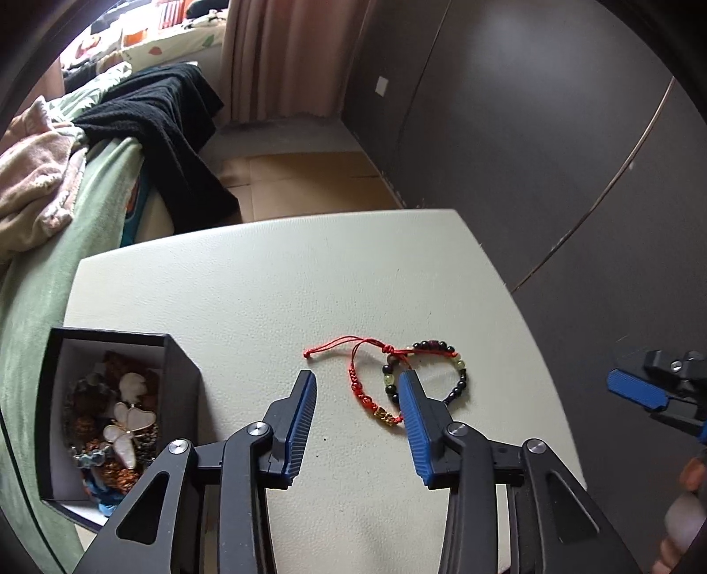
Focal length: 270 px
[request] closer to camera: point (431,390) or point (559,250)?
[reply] point (431,390)
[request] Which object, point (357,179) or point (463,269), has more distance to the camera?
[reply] point (357,179)
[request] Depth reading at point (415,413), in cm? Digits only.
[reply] 8.7
